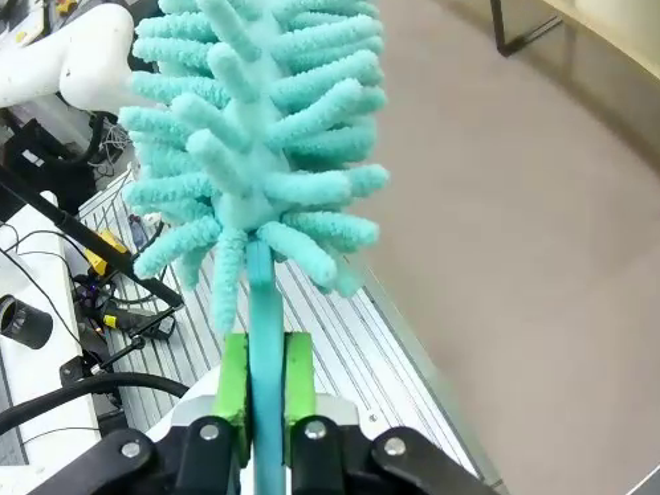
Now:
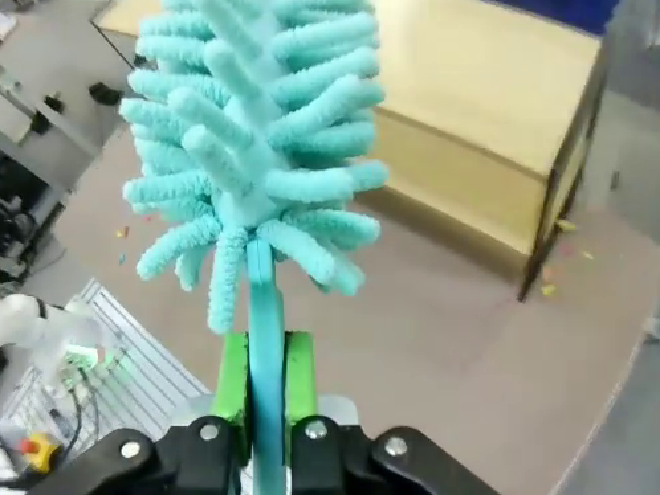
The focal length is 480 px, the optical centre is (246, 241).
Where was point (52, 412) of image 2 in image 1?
[131, 217]
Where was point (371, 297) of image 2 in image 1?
[534, 164]
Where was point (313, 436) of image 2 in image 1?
on the gripper
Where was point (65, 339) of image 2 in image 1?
hidden
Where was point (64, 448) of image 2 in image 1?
[127, 256]
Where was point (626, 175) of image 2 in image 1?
out of view
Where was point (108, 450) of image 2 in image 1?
on the gripper
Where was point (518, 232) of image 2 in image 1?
out of view
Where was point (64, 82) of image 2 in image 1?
out of view
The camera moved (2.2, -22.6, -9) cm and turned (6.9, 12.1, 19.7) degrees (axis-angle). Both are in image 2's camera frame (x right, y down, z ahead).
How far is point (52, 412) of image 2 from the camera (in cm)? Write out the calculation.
Same point in image 1: (131, 217)
Lens distortion: too large to triangulate
Depth ≈ 108.0 cm
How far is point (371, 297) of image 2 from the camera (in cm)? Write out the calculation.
Same point in image 1: (534, 164)
Lens distortion: too large to triangulate
Depth ≈ 73.7 cm
